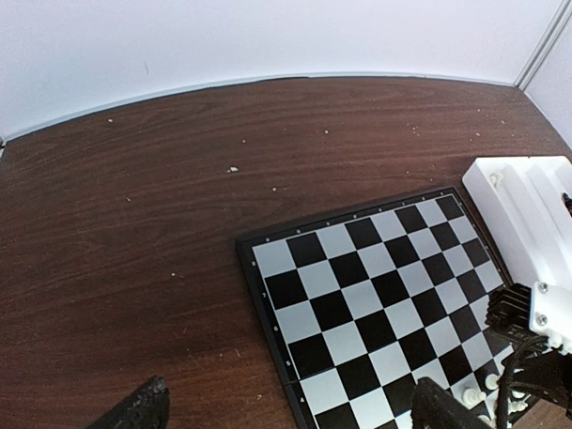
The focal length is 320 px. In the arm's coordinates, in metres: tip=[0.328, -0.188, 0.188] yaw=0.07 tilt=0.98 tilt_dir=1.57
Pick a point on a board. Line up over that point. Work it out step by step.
Board: at (370, 293)
Where the gripper would land: (268, 403)
Error right in the image: about 0.091 m
Error up in the image: about 0.099 m
Image right, in the arm's axes = (cos(yaw), sin(yaw)) = (cos(0.07), sin(0.07)) = (0.998, 0.070)
Image up, in the arm's axes = (-sin(yaw), cos(yaw)) = (-0.070, 0.998)
Move = error right * image right + error up * image up = 0.091 * (0.998, 0.070) + 0.099 * (-0.070, 0.998) = (0.084, 0.105) m
New position = tip + move = (0.328, -0.188) + (0.084, 0.105) = (0.412, -0.083) m
Distance to move = sqrt(0.084^2 + 0.105^2) = 0.134 m
Lined up before moving (within 0.02 m)? 0.134 >= 0.02, so no
